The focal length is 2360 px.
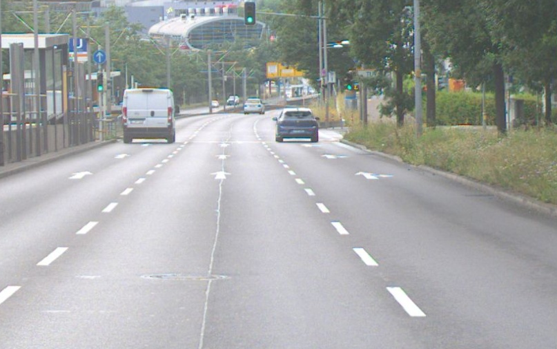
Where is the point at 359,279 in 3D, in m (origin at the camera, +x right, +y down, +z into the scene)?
(0.74, 0.95, 21.55)

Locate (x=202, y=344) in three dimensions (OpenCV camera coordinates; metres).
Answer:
(-0.50, 1.12, 15.70)

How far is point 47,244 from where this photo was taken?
26.7 m

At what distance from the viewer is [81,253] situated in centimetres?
2537

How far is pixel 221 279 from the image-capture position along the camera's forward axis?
21413 millimetres

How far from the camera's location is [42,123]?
61.3 m

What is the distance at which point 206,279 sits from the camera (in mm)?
21455

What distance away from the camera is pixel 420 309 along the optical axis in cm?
1848

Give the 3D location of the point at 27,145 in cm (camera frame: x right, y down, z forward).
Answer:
(-615, -71, 5797)

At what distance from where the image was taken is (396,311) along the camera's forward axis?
18.4m

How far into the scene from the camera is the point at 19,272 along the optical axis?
22.1m

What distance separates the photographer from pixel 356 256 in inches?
995
